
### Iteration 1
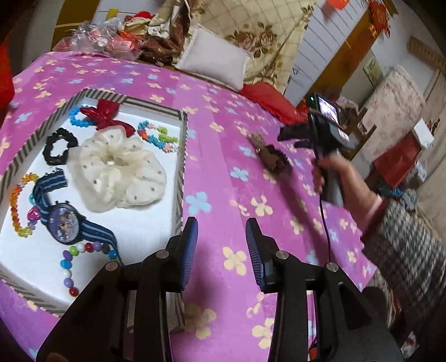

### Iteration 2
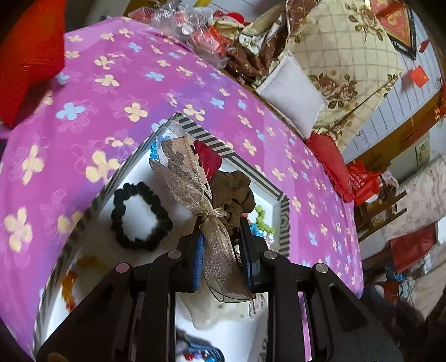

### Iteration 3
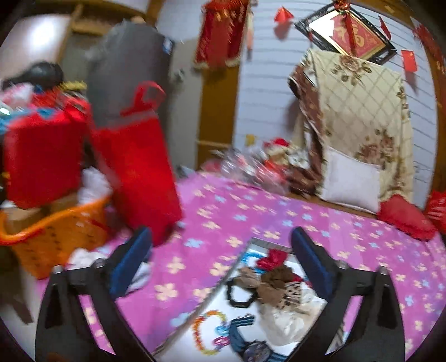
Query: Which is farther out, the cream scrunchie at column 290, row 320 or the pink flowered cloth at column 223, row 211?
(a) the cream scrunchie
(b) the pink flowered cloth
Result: b
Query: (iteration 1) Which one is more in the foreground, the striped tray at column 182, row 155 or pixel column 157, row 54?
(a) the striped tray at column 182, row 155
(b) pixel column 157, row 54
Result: a
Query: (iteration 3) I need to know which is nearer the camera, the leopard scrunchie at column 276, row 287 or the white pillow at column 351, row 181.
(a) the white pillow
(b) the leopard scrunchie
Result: b
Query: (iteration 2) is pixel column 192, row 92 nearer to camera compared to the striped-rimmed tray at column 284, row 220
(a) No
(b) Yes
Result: a
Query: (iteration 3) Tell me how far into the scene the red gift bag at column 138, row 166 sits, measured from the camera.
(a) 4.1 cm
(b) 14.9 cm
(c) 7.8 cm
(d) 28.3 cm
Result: d
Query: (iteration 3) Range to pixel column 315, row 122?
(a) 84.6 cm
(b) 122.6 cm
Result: a
